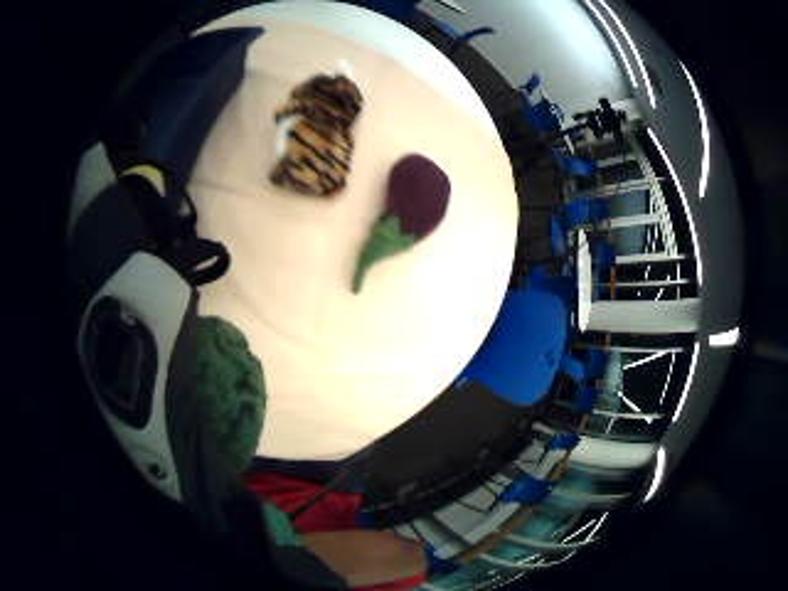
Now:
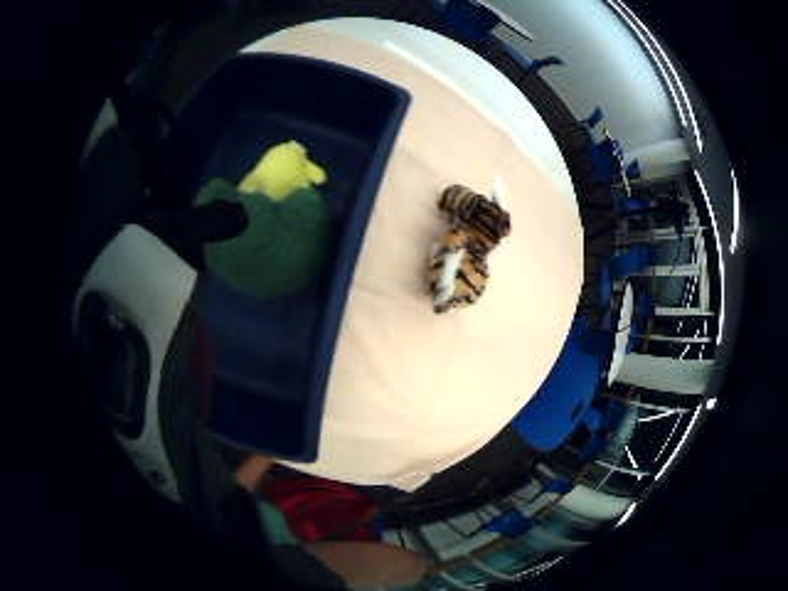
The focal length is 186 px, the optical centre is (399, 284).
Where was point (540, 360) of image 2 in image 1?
[481, 290]
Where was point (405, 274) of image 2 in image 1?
[263, 171]
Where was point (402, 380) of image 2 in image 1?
[272, 299]
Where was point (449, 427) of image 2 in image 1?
[366, 376]
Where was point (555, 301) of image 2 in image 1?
[483, 221]
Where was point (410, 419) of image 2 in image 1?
[300, 362]
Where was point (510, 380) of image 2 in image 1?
[442, 310]
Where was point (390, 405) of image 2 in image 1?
[264, 336]
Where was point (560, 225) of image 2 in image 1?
[473, 143]
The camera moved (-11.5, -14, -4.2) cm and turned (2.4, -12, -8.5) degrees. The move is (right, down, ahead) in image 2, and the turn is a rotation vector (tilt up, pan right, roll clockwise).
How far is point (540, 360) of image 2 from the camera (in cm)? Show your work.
Match in image 1: (481, 290)
Lens distortion: too large to triangulate
Depth by eye ≈ 38.8 cm
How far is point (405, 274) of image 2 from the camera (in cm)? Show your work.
Match in image 1: (263, 171)
Lens distortion: too large to triangulate
Depth by eye ≈ 24.9 cm
